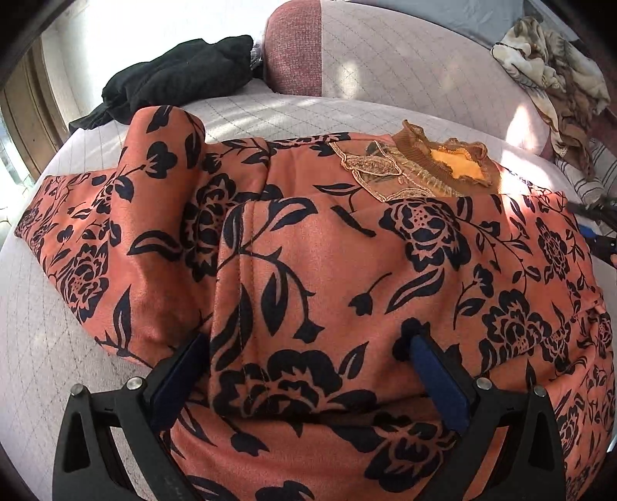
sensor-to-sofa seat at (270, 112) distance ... 25.6 centimetres.
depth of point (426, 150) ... 19.7 centimetres.
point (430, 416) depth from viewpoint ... 8.6 centimetres.
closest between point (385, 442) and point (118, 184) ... Point (385, 442).
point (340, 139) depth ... 19.1 centimetres.
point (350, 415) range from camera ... 9.2 centimetres.
